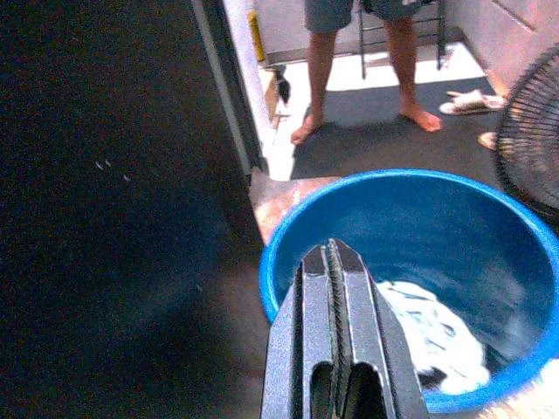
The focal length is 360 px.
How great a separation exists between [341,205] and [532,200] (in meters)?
0.340

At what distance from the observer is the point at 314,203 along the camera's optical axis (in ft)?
1.523

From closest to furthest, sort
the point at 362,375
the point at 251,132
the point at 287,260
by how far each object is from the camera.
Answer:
the point at 362,375, the point at 287,260, the point at 251,132

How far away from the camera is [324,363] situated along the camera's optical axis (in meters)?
0.069

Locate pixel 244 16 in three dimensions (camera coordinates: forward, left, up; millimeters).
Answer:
(1153, 126, 628)

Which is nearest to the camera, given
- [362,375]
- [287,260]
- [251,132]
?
[362,375]

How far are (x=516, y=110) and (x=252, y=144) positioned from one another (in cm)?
84.3

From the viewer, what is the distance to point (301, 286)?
0.089m

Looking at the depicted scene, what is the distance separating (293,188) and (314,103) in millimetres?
436

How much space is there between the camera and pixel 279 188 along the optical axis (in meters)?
1.303

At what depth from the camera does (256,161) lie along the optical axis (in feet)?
4.229

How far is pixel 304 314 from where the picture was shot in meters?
0.080

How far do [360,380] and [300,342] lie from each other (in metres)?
0.014

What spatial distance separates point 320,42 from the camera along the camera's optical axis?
1320 millimetres

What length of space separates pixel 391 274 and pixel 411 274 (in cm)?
3.1

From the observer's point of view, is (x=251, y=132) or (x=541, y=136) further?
(x=251, y=132)

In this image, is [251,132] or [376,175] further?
[251,132]

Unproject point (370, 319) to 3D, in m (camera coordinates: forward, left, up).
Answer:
(0.076, -0.019, -0.024)

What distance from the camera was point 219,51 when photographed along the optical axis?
1.046m

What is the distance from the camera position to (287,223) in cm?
43.7

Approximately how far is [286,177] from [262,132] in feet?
0.627

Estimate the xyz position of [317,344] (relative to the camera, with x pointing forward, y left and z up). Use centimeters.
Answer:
(7.2, -0.7, -2.8)

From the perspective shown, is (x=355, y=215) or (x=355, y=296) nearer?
(x=355, y=296)
